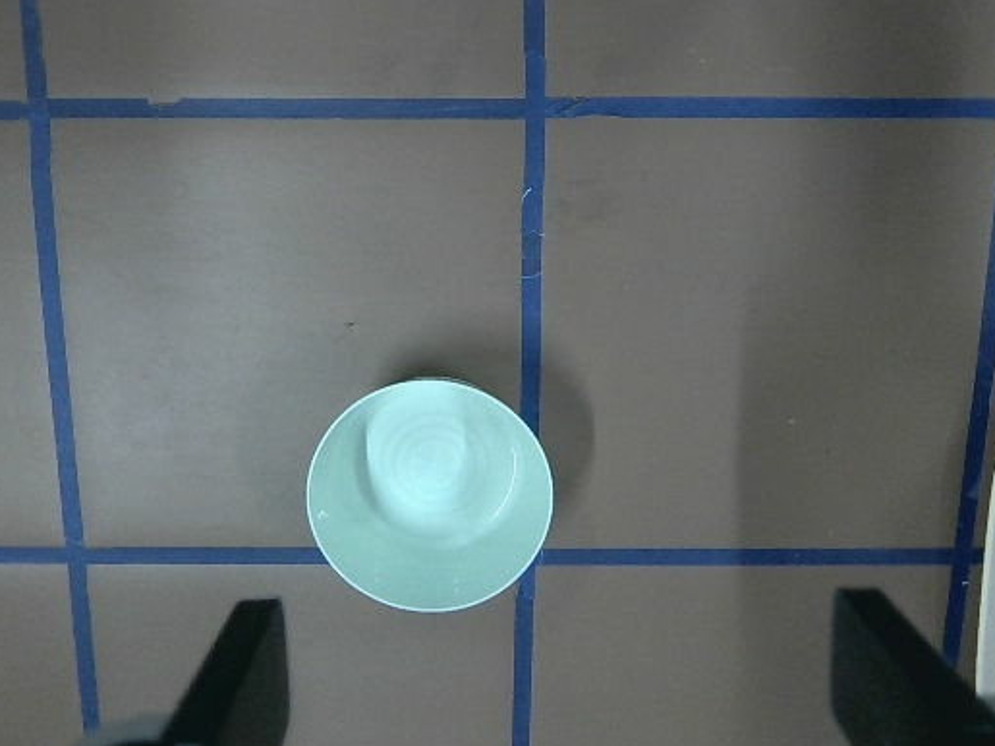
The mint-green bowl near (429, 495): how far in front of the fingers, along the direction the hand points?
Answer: 31.3 centimetres.
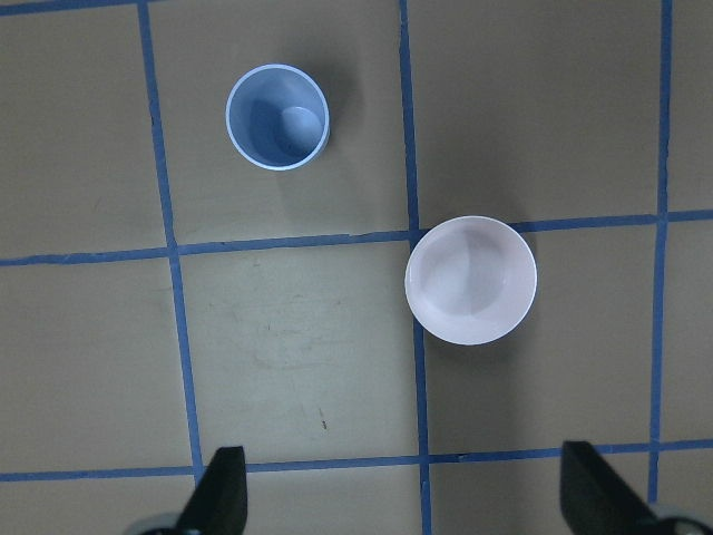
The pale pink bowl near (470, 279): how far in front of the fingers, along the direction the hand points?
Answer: 32.5 centimetres.
